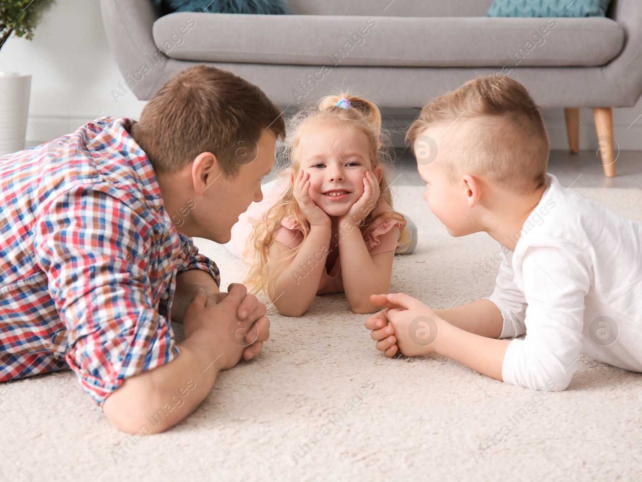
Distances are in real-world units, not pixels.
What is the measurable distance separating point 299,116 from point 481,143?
0.59 meters

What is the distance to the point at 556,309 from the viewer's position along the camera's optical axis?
2.59 feet

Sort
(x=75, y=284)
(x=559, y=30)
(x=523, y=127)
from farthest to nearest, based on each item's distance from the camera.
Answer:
(x=559, y=30), (x=523, y=127), (x=75, y=284)

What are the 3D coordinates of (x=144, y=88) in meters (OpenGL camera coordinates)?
(-0.65, 0.56, -2.29)

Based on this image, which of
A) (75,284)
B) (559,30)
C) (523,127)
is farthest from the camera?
(559,30)

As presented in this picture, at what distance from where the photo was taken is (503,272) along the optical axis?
1.04m

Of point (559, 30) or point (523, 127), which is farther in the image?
point (559, 30)

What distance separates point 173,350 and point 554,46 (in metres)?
1.91

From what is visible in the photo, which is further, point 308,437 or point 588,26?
point 588,26

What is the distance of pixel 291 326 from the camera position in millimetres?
1103

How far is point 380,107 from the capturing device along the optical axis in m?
2.38

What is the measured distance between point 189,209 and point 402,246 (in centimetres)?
72

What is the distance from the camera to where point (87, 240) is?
28.2 inches

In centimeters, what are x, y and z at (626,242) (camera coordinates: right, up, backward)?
(42, 0, -83)

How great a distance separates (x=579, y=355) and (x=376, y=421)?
0.35m

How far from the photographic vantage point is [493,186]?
88 cm

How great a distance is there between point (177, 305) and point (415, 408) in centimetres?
47

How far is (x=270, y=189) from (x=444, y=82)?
104 centimetres

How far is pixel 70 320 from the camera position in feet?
2.36

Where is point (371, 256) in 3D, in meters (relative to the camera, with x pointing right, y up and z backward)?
(0.10, -0.03, -1.24)

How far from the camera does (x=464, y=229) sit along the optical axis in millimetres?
938

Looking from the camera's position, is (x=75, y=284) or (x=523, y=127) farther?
(x=523, y=127)

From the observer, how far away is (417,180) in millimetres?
2337
